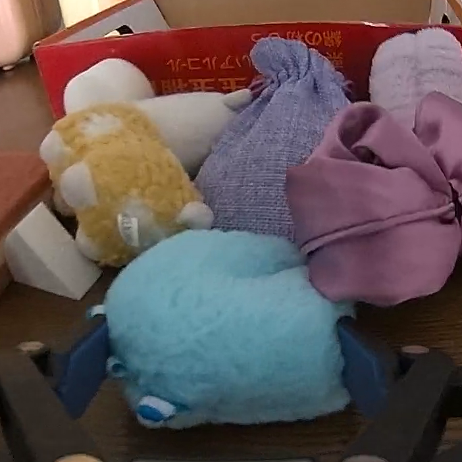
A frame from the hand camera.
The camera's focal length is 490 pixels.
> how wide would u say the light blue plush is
6.4 cm
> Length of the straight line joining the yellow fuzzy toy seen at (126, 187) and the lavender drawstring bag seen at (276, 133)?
7.1 cm
